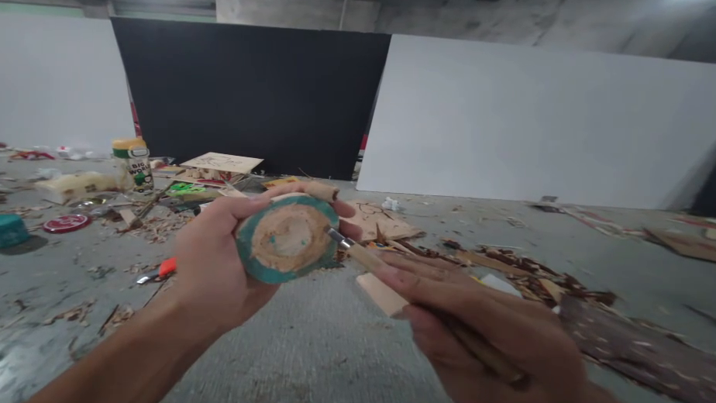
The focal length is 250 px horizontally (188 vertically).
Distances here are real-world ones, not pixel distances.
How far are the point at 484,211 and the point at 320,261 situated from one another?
32.23 inches

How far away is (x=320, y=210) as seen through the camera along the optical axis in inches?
6.50

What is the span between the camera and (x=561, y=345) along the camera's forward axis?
13.7 cm

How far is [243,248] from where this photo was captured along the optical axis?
0.436 feet

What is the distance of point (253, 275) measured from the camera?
0.139 m

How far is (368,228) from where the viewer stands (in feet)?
1.945

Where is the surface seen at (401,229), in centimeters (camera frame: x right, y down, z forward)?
(9.0, 8.3, 62.4)

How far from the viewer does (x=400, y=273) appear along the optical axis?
0.490 ft

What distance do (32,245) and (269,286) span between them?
1.782 feet

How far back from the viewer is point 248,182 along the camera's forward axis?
30.42 inches

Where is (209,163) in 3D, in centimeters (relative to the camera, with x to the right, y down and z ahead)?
(-46.0, -15.4, 67.3)

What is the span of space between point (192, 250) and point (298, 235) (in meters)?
0.064

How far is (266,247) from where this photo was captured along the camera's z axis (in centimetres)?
14.4

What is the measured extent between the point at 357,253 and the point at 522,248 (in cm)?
63.9

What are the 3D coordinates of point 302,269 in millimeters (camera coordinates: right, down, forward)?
(-36, 58, 160)

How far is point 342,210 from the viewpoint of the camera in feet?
0.567
